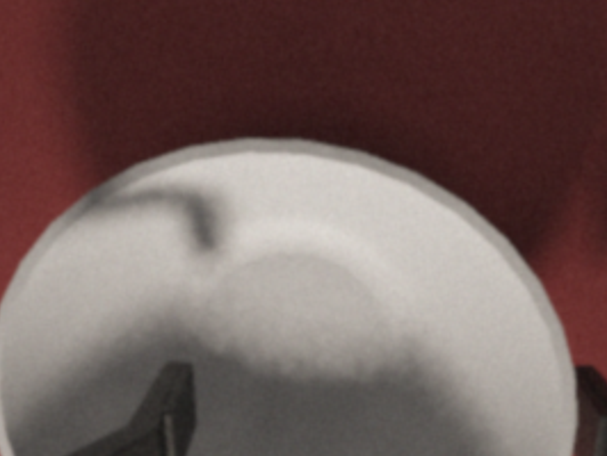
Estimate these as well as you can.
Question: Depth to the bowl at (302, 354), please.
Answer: 182 mm

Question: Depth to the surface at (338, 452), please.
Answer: 189 mm

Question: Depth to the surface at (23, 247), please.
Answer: 182 mm

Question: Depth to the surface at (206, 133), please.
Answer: 166 mm

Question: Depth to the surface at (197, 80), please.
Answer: 161 mm

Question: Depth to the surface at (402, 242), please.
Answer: 157 mm

